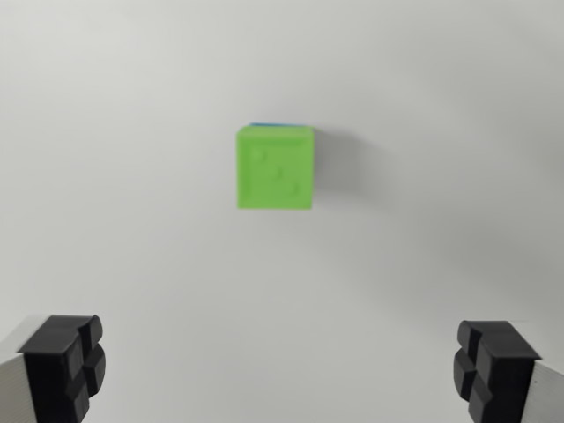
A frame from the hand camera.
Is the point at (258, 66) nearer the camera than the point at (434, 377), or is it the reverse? The nearer to the camera, of the point at (258, 66) and the point at (434, 377), is the point at (258, 66).
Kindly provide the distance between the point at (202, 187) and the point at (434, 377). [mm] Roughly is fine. A string stretched from the point at (202, 187) to the point at (434, 377) would measure 312 millimeters.
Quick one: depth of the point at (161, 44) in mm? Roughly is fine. The z-distance from the camera to the point at (161, 44) is 381 millimeters.
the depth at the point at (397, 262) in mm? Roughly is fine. The z-distance from the camera to the point at (397, 262) is 438 millimeters.
